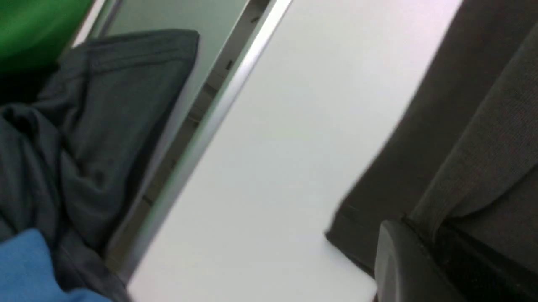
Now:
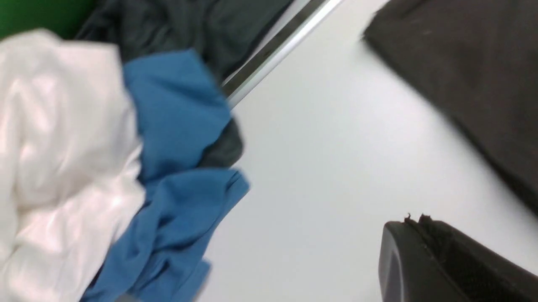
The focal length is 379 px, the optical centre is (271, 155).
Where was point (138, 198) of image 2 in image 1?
out of view
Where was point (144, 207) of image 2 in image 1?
out of view
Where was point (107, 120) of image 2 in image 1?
out of view
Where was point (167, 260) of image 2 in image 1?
out of view
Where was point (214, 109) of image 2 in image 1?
out of view
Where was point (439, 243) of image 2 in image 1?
on the gripper
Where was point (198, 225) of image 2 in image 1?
out of view
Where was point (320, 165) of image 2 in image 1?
out of view
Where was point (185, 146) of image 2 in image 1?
out of view
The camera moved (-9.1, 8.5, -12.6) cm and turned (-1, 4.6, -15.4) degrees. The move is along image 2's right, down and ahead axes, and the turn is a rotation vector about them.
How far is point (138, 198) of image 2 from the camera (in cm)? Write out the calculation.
In image 1: out of view, so can't triangulate
Estimated depth ~ 31.3 cm
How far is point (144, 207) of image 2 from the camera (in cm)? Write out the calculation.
In image 1: out of view, so can't triangulate
Estimated depth ~ 30.8 cm
